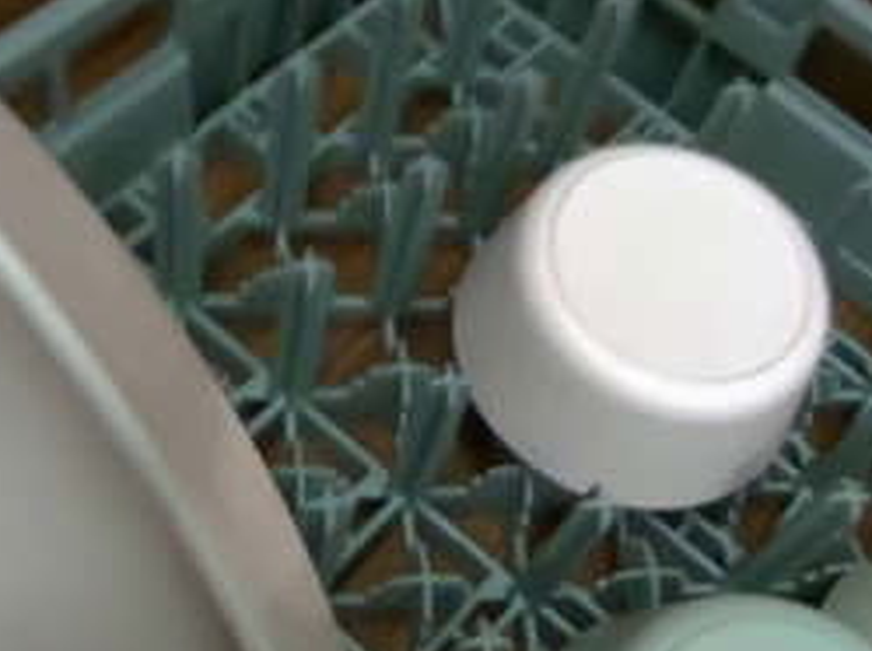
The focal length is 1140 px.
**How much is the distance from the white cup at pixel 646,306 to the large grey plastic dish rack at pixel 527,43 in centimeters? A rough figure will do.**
19

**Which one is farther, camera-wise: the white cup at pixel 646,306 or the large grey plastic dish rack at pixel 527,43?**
large grey plastic dish rack

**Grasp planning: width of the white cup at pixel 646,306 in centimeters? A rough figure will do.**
10

